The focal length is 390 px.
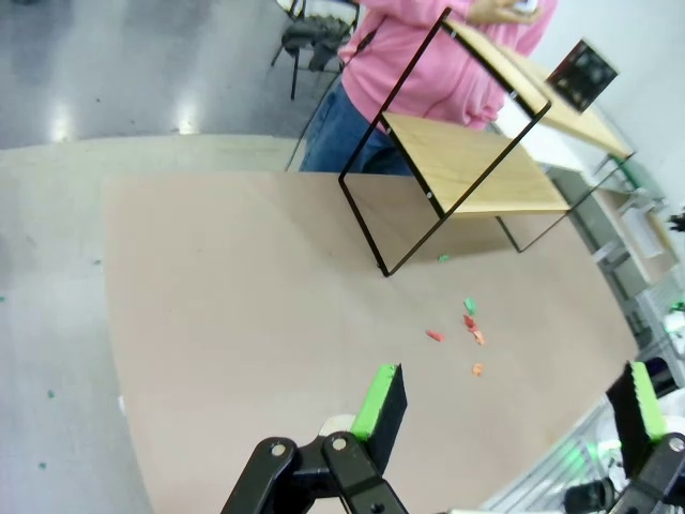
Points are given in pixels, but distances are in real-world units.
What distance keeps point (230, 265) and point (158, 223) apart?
0.409 feet

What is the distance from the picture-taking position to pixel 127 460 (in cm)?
94.1

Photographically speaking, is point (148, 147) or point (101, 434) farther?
point (148, 147)

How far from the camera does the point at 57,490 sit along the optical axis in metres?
0.77

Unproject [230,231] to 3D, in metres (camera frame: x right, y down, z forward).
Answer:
(-0.189, -0.071, 0.586)

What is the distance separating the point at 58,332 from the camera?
1007 millimetres

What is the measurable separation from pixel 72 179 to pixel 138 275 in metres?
1.29

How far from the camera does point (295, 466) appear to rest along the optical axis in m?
0.09

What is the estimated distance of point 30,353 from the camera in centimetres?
91.9

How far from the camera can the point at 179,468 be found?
346 millimetres

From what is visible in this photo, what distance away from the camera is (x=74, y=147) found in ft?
4.42

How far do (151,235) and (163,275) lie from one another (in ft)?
0.22

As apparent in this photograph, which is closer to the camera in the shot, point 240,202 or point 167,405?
point 167,405

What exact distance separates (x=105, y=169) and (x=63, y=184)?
20.7cm

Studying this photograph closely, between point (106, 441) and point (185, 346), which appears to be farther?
point (106, 441)

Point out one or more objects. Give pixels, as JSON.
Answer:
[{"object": "shelf", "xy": [471, 161]}]

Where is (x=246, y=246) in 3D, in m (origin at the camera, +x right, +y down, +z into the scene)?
(-0.163, -0.048, 0.593)

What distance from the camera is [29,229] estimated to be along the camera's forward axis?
108.3cm
